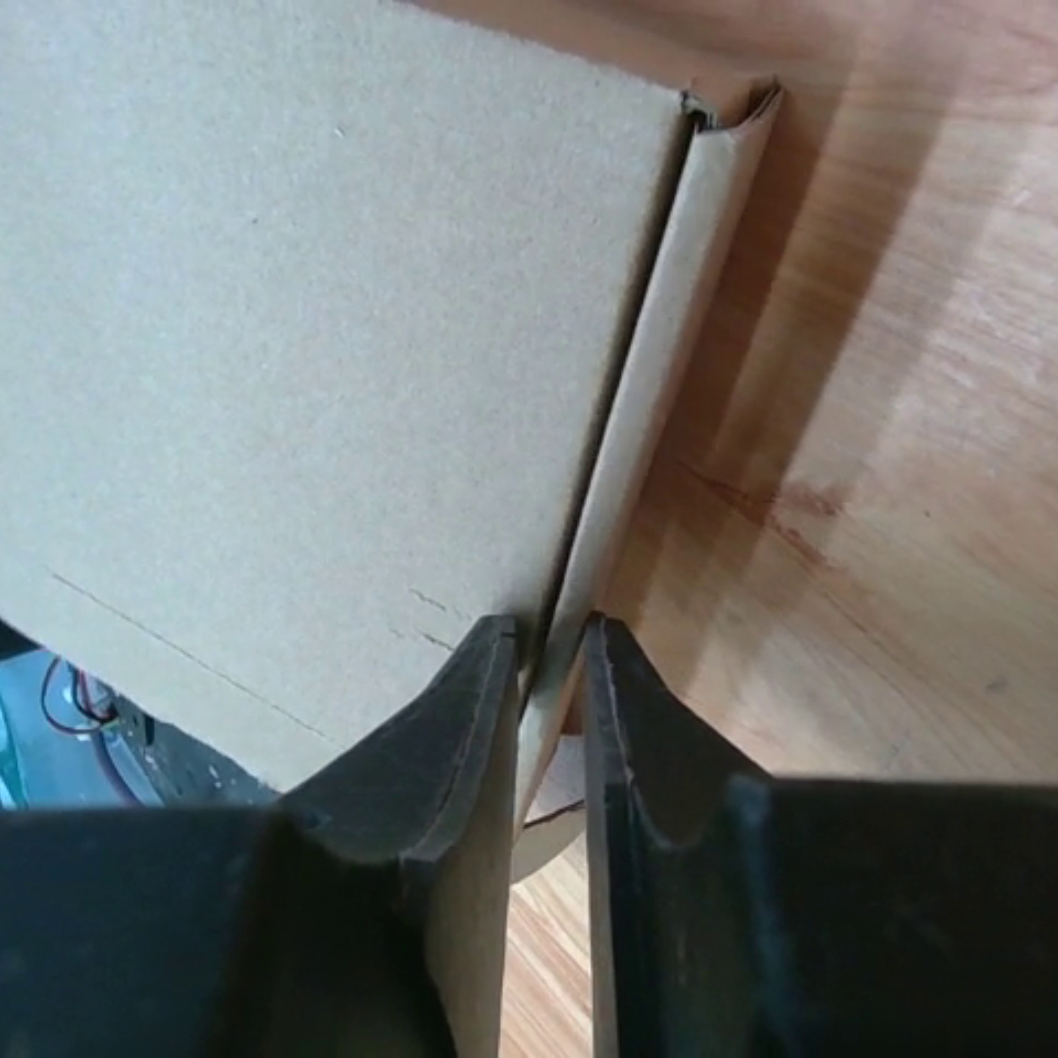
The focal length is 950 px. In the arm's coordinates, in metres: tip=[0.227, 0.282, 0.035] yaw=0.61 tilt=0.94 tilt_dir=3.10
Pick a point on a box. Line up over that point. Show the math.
Box: at (270, 258)
Spot straight below the gripper: (632, 587)
Error right in the image ≈ -0.024 m
Error up in the image ≈ 0.058 m
Image right, in the arm's axes = (cos(yaw), sin(yaw)) = (cos(0.61), sin(0.61)) = (0.820, 0.573)
Image up, in the arm's axes = (-sin(yaw), cos(yaw)) = (-0.573, 0.820)
Move = error right × image right + error up × image up = -0.024 × (0.820, 0.573) + 0.058 × (-0.573, 0.820) = (-0.053, 0.034) m
Target = tip + move = (0.227, 0.282) + (-0.053, 0.034) = (0.174, 0.316) m
Distance to move = √((-0.053)² + 0.034²) = 0.063 m
Lined up to begin with (within 0.02 m)? 0.063 ≥ 0.02, so no
